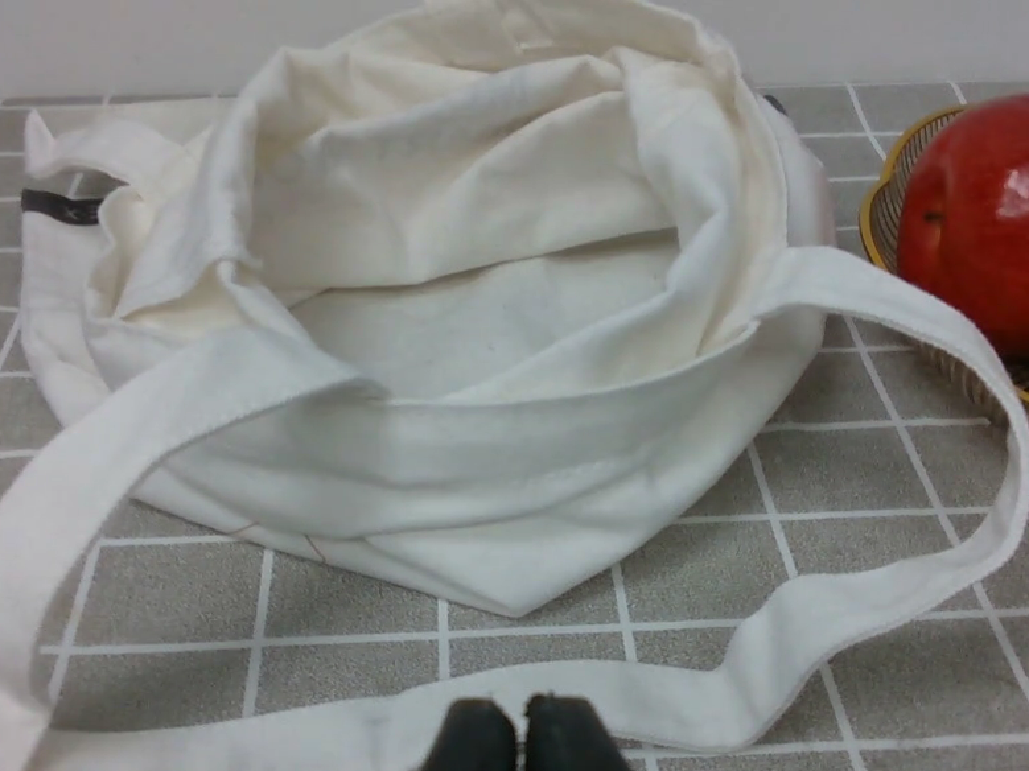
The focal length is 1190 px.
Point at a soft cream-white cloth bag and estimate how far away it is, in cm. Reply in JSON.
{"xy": [422, 328], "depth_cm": 40.6}
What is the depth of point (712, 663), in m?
0.302
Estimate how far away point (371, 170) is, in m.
0.393
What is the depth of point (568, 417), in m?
0.280
